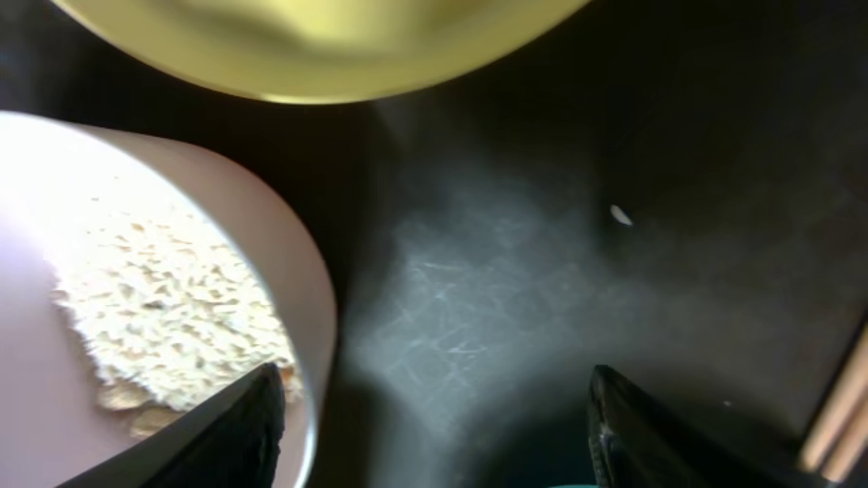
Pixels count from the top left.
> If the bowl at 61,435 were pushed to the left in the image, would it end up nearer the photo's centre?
no
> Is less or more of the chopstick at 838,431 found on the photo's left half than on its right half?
less
